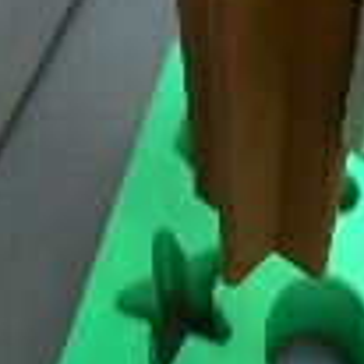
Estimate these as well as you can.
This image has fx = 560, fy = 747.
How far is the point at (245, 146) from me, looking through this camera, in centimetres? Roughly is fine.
I'd say 14 cm.
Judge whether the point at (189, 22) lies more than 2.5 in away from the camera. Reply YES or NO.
YES
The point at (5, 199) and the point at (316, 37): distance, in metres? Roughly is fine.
The distance is about 0.27 m.
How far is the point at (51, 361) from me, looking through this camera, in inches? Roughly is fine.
Roughly 12 in.
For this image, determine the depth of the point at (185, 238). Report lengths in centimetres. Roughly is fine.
27 cm.
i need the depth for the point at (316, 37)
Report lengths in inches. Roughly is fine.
5 in, roughly.
